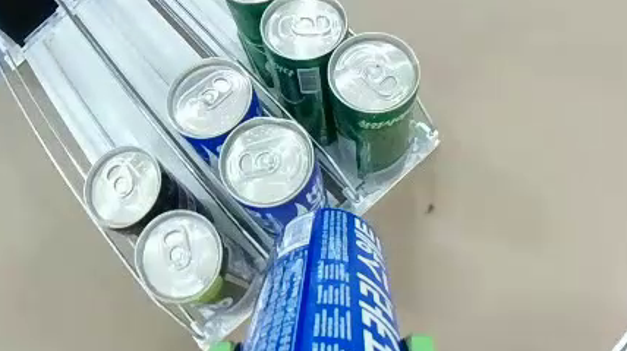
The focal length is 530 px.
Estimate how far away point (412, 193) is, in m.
0.413
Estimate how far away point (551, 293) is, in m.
0.383
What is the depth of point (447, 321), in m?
0.385
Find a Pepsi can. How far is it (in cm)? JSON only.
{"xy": [211, 97], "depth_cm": 29.4}
